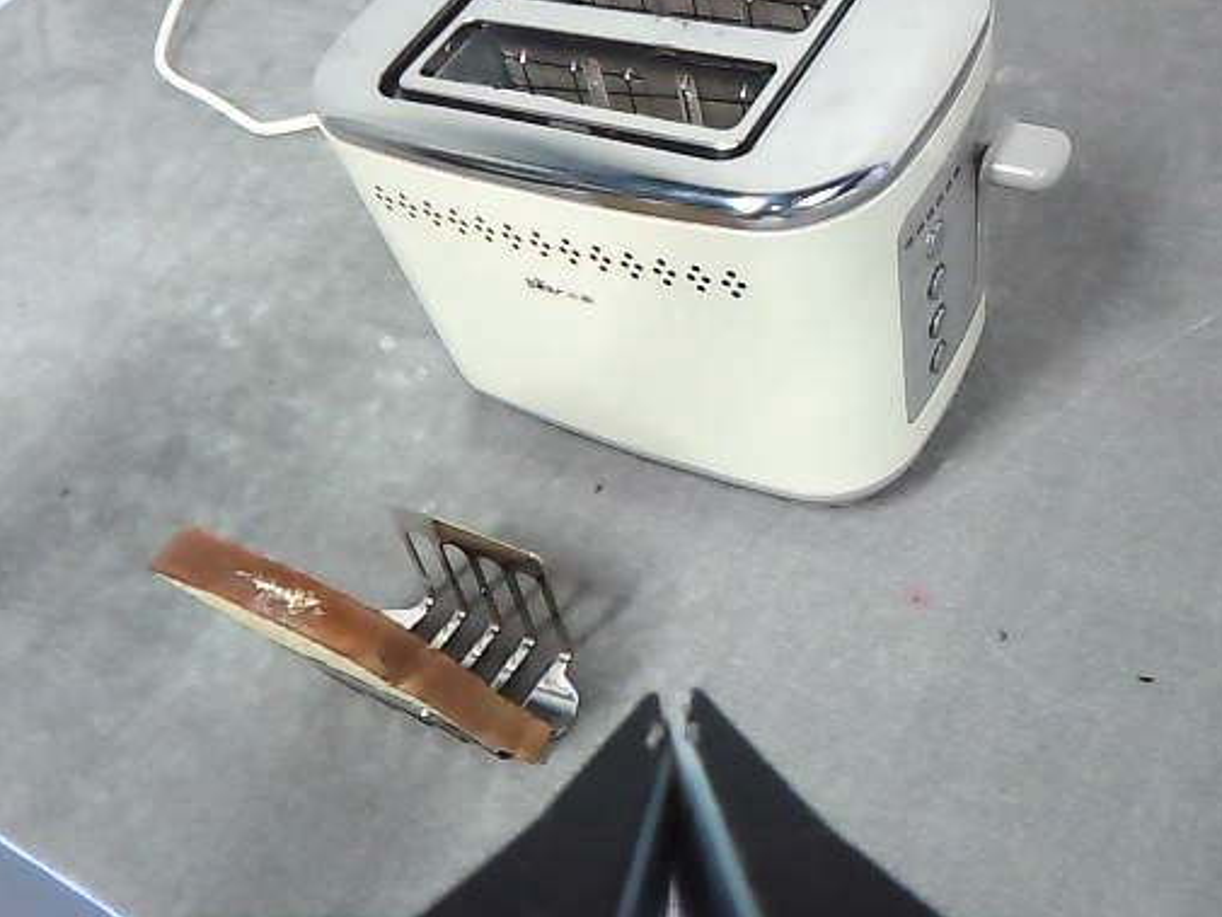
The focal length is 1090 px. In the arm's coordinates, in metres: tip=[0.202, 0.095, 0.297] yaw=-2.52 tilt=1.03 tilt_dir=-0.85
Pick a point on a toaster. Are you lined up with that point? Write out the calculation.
Toaster: at (669, 175)
Going straight down, the gripper lands: below the image
Offset right in the image ≈ -0.019 m
Offset up in the image ≈ 0.245 m
Image right, in the arm's axes = (cos(yaw), sin(yaw)) = (cos(-2.52), sin(-2.52)) = (-0.813, -0.582)
Image up, in the arm's axes = (-sin(yaw), cos(yaw)) = (0.582, -0.813)
Move = offset right × image right + offset up × image up = -0.019 × (-0.813, -0.582) + 0.245 × (0.582, -0.813) = (0.158, -0.188) m
Goal = tip + move = (0.202, 0.095) + (0.158, -0.188) = (0.360, -0.093) m
Distance to move = √(0.158² + (-0.188)²) = 0.246 m
Lined up (within 0.02 m)? 0.246 ≥ 0.02, so no
